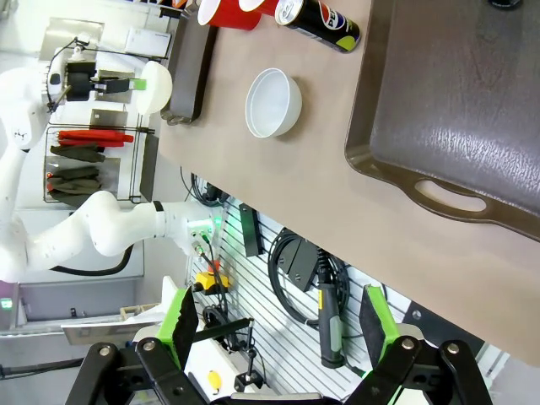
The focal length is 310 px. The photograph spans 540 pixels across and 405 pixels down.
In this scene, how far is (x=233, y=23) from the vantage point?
20.95 inches

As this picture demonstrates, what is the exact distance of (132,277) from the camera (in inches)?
173.63

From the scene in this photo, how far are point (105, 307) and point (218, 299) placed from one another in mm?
4442

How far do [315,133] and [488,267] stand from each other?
30.3 cm

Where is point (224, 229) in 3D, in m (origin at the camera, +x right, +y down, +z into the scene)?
(-0.142, 0.062, 0.942)

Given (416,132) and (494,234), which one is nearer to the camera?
(494,234)

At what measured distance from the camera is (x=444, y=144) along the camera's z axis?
0.954ft

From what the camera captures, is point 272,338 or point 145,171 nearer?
point 272,338

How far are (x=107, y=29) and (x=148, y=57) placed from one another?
2.053 ft

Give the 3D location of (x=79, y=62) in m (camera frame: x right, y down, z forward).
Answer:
(-0.376, -0.290, 0.470)

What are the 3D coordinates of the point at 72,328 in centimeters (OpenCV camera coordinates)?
(-61.3, 36.9, 75.4)

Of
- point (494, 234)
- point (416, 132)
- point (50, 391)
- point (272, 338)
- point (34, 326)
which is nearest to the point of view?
point (494, 234)

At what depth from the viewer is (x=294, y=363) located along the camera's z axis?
0.705 m

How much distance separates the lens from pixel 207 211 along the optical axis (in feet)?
3.169

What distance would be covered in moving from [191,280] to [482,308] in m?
1.039

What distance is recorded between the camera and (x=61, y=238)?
2.252ft

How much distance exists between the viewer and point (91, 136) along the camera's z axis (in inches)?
123.16

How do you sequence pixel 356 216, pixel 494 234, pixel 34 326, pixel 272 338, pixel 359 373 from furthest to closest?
pixel 34 326
pixel 272 338
pixel 359 373
pixel 356 216
pixel 494 234

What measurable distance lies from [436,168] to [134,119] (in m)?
3.863

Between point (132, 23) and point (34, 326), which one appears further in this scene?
point (34, 326)

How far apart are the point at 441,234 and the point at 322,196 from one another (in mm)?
186

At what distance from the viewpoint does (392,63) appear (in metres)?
0.332

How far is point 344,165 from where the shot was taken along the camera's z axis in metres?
0.408
